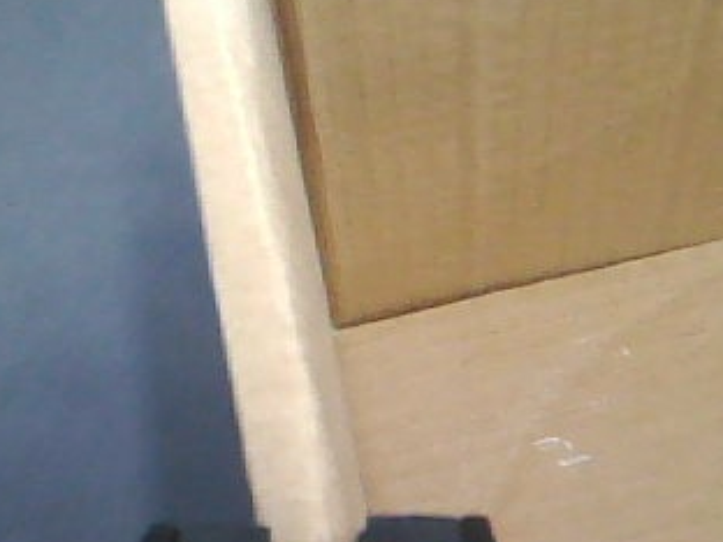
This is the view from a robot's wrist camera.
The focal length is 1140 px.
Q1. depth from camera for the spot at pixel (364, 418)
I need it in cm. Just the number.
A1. 32.4

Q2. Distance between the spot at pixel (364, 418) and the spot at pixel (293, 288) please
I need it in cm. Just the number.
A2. 20.3

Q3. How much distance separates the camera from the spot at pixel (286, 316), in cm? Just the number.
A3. 12.2

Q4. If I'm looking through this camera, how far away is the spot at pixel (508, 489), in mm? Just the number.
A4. 309

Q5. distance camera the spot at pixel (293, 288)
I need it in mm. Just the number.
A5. 126

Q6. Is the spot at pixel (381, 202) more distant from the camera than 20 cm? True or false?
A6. True

